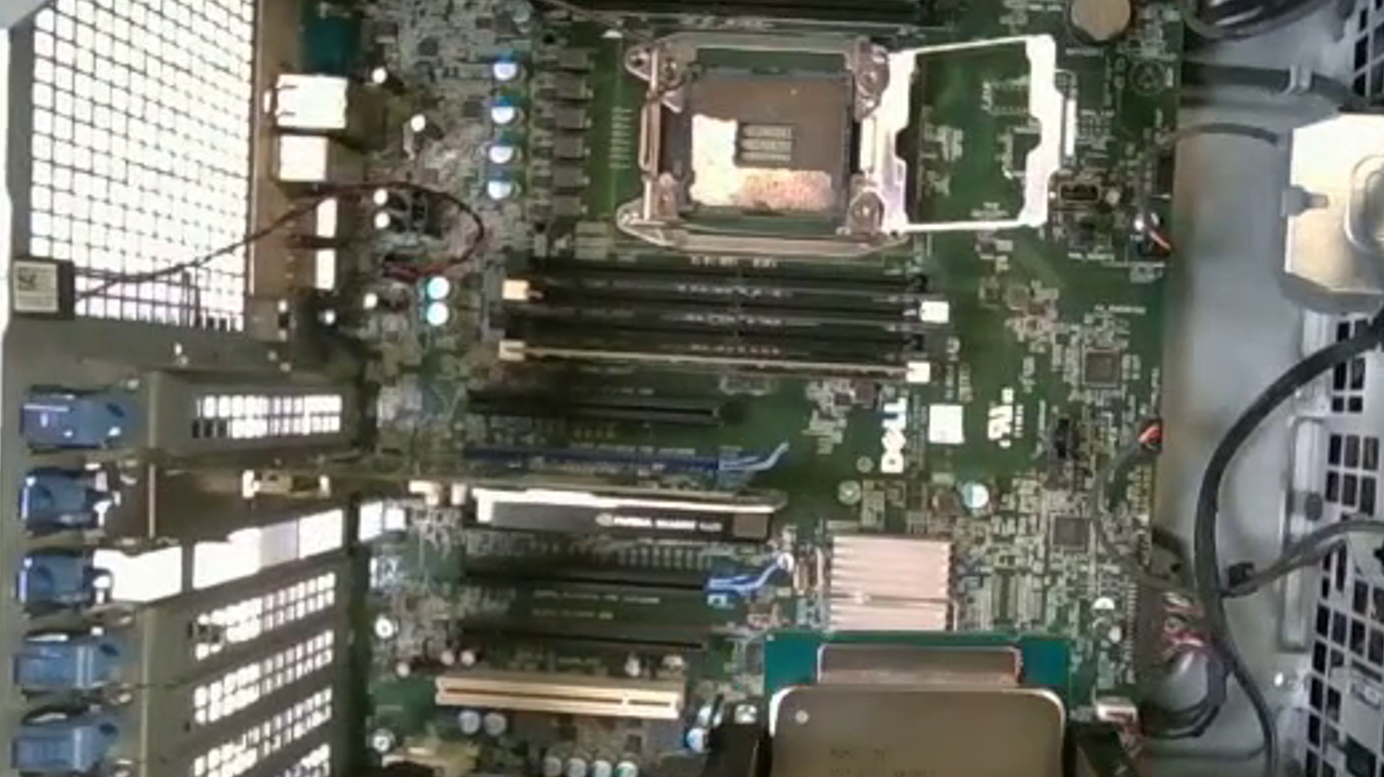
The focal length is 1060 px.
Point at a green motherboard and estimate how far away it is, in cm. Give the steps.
Location: (762, 332)
Endpoints: (361, 323), (1159, 347)
Size in the image = sqrt((1159 - 361)^2 + (347 - 323)^2) = 798 px
True size ≈ 28.4 cm
Depth = focal length * true size / size in the image = 1060 * 28.4 / 798 = 37.7 cm
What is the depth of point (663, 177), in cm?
37.1
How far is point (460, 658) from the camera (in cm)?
37.8
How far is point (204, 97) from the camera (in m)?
0.31
